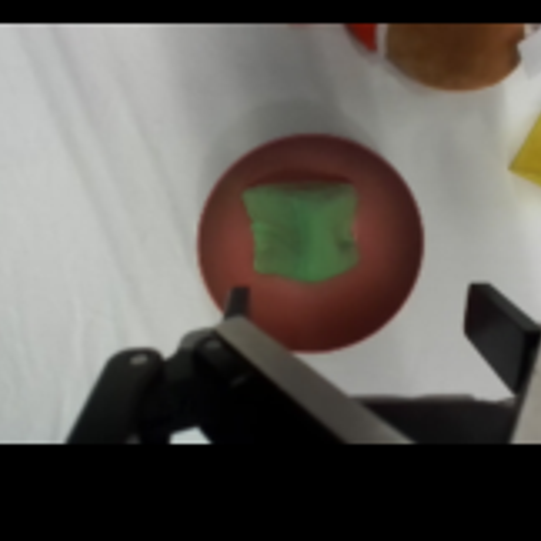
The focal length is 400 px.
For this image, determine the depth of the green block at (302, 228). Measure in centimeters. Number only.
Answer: 33.5
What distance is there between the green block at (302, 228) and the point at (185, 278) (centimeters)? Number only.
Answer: 12.5
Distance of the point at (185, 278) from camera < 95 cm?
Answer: yes
